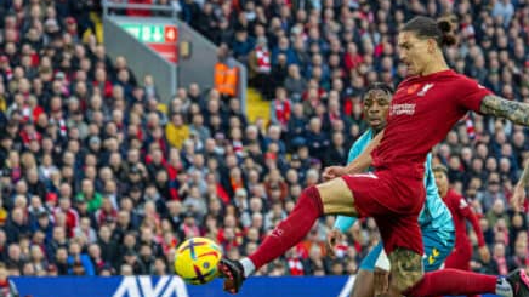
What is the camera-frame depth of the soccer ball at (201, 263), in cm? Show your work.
Edge pixels: (173, 258), (222, 258)
Actual size across the view: about 30.0 cm
Apparent size = 222 - 173 = 49 px
Focal length: about 1620 px
Distance from the camera = focal length * actual size / apparent size = 1620 * 30.0 / 49 = 991.8 cm
